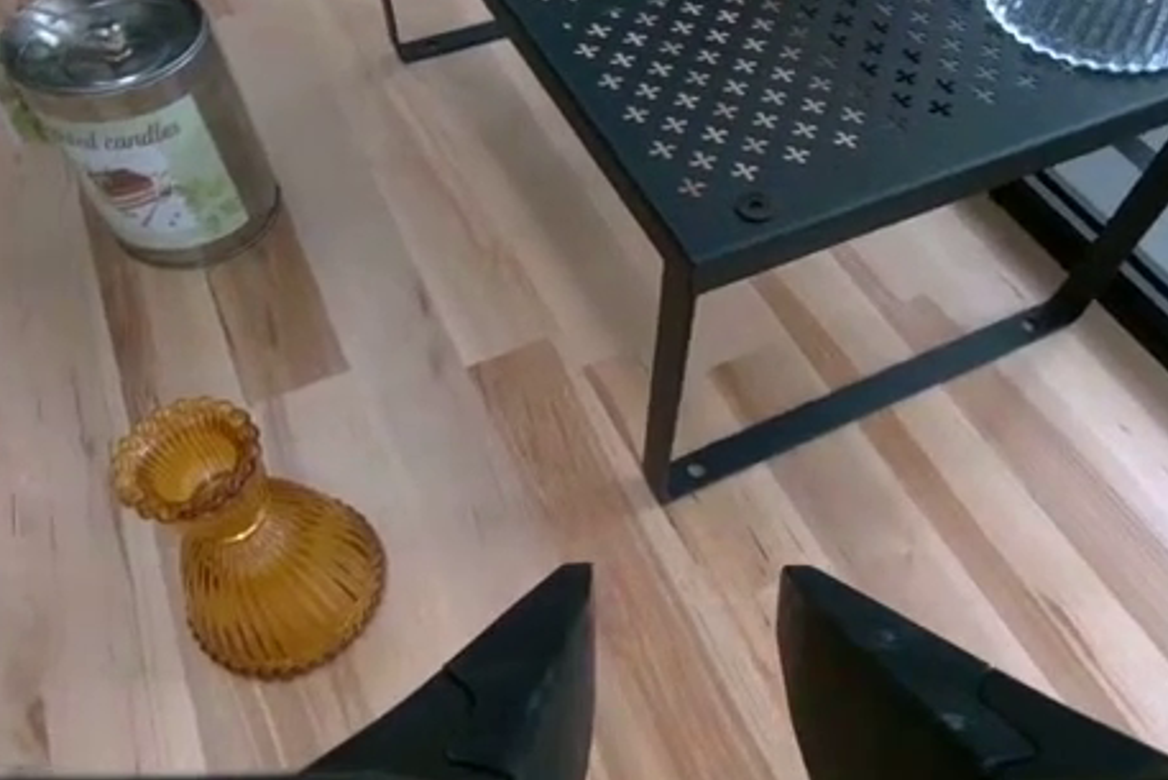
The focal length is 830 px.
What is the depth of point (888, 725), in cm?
7.3
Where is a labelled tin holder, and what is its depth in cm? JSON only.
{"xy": [121, 118], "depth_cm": 30.6}
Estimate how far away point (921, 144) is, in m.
0.222
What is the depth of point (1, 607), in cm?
28.6
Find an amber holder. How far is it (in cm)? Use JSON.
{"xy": [254, 540], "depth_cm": 24.2}
